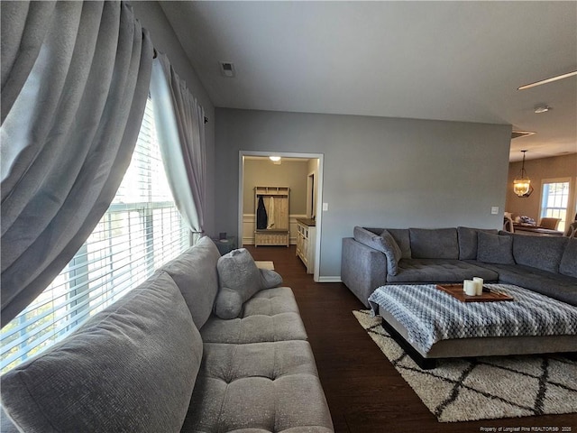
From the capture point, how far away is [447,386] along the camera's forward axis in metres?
1.68

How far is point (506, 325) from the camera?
1776mm

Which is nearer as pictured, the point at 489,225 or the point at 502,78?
the point at 502,78

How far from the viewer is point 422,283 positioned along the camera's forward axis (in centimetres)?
283

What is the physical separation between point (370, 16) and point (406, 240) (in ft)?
9.07

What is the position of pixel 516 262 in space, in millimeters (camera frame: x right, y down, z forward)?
(3100, 632, 3346)

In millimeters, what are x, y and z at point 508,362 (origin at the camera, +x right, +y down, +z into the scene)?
(1749, 1155, 1949)

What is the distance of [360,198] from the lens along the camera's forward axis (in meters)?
3.82

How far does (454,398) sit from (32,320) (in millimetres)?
2242

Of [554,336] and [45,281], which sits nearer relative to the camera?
[45,281]

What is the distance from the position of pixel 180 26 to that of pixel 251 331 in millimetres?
2258

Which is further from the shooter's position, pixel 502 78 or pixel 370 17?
pixel 502 78

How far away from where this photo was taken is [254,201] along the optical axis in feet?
21.9

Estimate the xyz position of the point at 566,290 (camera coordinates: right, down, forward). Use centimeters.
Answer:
(270, 71, 238)

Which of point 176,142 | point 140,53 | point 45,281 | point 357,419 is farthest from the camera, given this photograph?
point 176,142

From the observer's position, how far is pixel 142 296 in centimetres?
107

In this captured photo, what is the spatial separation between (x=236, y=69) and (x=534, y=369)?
11.8 ft

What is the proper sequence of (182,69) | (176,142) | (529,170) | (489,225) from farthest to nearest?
(529,170)
(489,225)
(182,69)
(176,142)

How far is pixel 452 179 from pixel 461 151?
47cm

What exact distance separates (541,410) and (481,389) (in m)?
0.29

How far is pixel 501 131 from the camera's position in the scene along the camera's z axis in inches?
157

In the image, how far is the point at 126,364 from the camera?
72cm

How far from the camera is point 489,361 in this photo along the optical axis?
1.95 m
